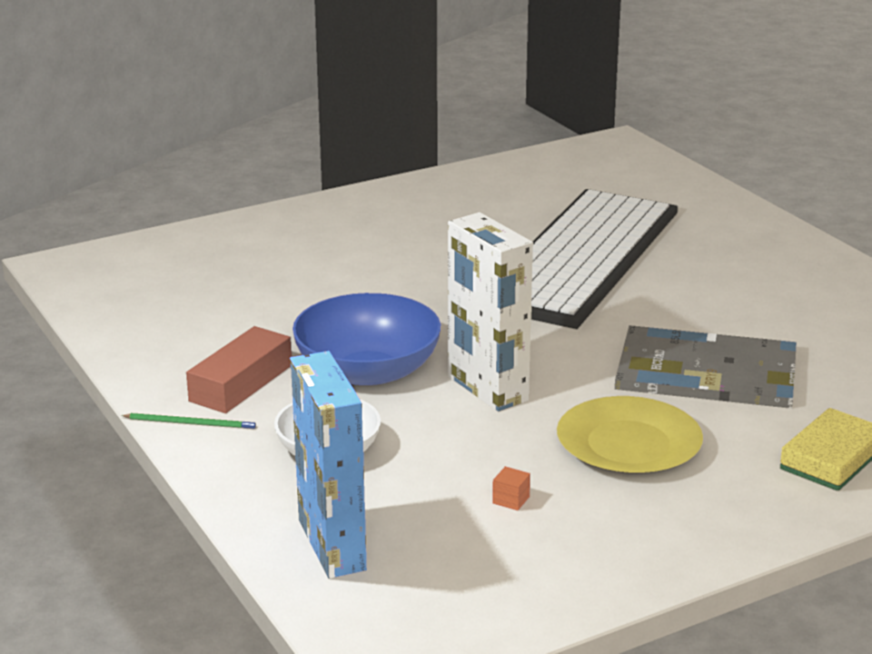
**Question:** In this picture, how far from the camera is the keyboard seen at x=590, y=252? Give it in feet. Roughly is fine.
**Answer:** 7

**Question:** Calculate the distance from the pencil seen at x=191, y=421 to the keyboard seen at x=590, y=252. Give it in feet. Roughly is fine.
**Answer:** 2

**Question:** From the camera, how far is the pencil seen at x=191, y=421? Give it in feet. Roughly is fine.
**Answer:** 5

**Question:** What's the camera depth reading for the block seen at x=510, y=488? Give it in feet. Roughly is fine.
**Answer:** 5

**Question:** Would you say the bowl seen at x=370, y=334 sits under 3 feet away from the camera?
**Answer:** No

**Question:** When you look at this picture and think about how far things are from the camera, which would you say is nearer, the spot at pixel x=455, y=262 or the spot at pixel x=629, y=225?
**Answer:** spot at pixel x=455, y=262

**Question:** Quick one: depth of the spot at pixel x=370, y=302? Give it in feet. Roughly is fine.
**Answer:** 6

